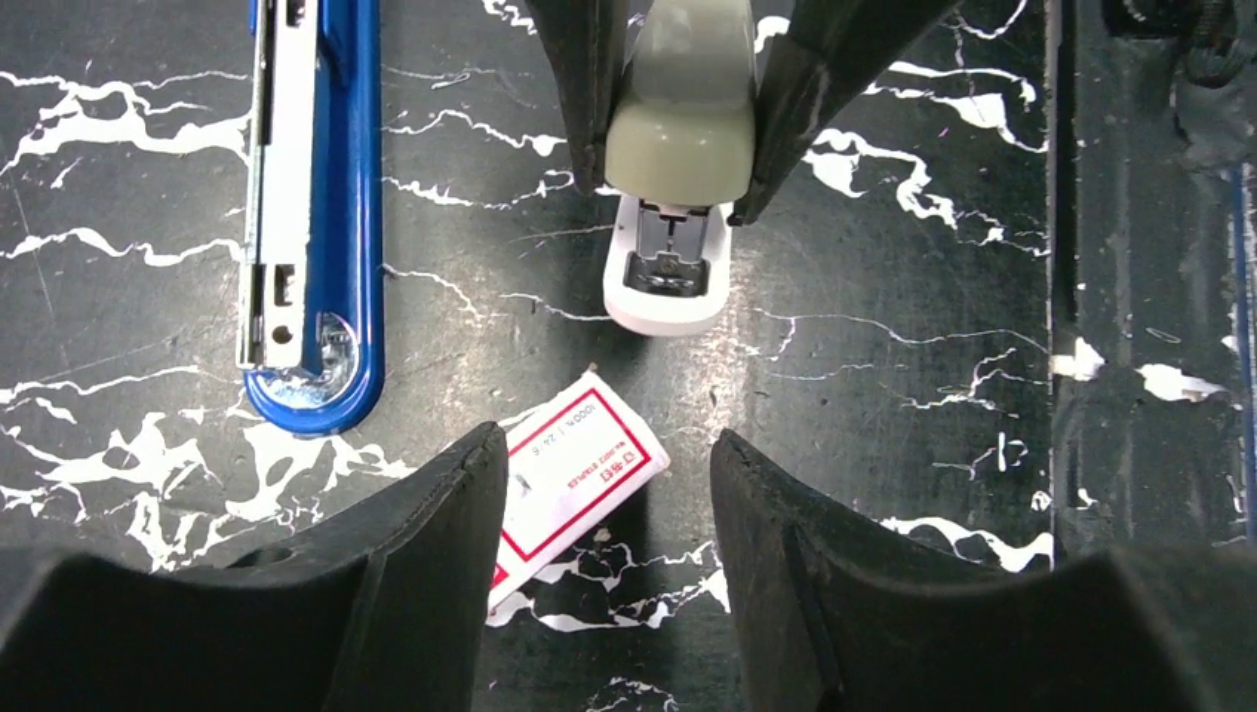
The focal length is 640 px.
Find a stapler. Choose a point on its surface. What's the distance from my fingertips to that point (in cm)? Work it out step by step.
Where the fingertips would meet: at (606, 438), depth ≈ 14.9 cm
Stapler: at (312, 266), depth ≈ 16.6 cm
Ahead = object depth - fingertip depth = 16.6 - 14.9 = 1.7 cm
Right of the fingertips ≈ -7.7 cm
Down from the fingertips ≈ -4.3 cm
Distance = sqrt(ahead^2 + right^2 + down^2) = sqrt(1.7^2 + (-7.7)^2 + (-4.3)^2) = 9.0 cm
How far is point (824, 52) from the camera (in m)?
0.096
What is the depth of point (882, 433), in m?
0.204
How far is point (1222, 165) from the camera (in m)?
0.232
